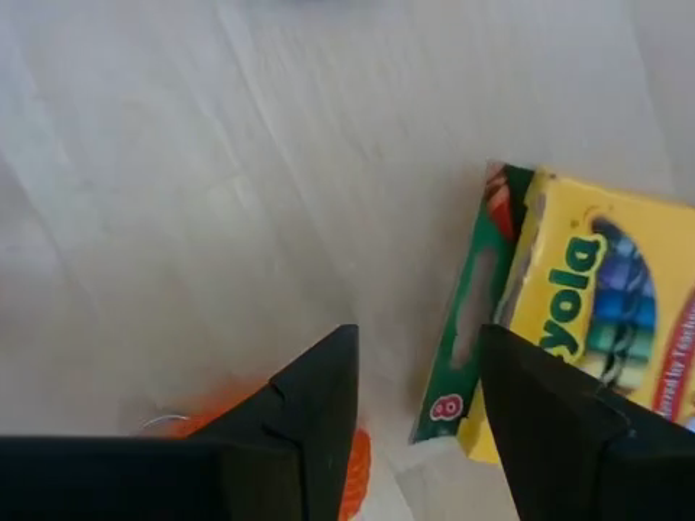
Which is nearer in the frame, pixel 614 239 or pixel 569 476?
pixel 569 476

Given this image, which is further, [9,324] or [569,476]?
[9,324]

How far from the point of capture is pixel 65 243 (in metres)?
0.11

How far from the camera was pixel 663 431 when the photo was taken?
0.190ft

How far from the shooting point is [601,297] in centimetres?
10.5

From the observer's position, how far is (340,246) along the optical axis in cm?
11.2

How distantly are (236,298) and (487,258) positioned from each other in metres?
0.06

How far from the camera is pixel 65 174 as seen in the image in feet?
0.35

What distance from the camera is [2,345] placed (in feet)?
0.38

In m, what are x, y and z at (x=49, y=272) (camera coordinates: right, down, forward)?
(-0.069, 0.003, 0.112)

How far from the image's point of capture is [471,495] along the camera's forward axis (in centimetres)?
12.5

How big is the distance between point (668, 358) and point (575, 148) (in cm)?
5.6

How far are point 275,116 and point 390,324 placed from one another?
5.6 centimetres

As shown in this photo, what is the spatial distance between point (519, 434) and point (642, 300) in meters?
0.05

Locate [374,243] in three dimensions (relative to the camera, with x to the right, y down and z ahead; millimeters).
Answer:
(7, -4, 112)

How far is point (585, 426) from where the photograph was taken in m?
0.06

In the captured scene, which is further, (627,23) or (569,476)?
(627,23)

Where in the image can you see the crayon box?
[646,340]
